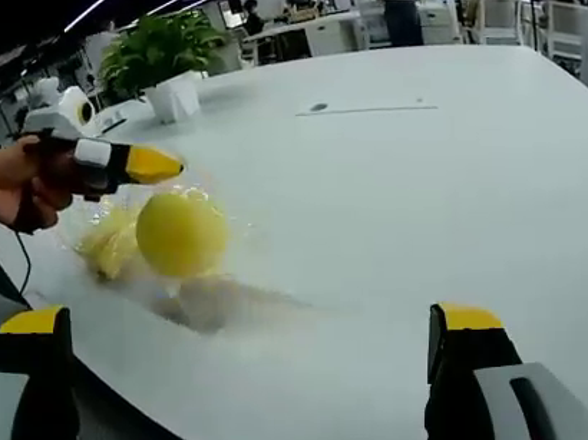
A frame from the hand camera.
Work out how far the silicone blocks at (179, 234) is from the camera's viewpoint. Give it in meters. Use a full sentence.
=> The z-distance from the camera to the silicone blocks at (179, 234) is 0.245m.
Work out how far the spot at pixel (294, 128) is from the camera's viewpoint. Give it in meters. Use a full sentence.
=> The z-distance from the camera to the spot at pixel (294, 128) is 0.551m.
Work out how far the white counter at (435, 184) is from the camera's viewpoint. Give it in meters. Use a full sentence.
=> The z-distance from the camera to the white counter at (435, 184) is 0.335m.
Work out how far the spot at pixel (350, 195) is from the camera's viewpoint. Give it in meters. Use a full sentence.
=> The z-distance from the camera to the spot at pixel (350, 195) is 0.358m.
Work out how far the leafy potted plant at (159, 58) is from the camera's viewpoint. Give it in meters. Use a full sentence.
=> The z-distance from the camera to the leafy potted plant at (159, 58) is 0.642m.
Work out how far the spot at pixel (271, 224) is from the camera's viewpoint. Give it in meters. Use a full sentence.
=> The z-distance from the camera to the spot at pixel (271, 224) is 0.352m.
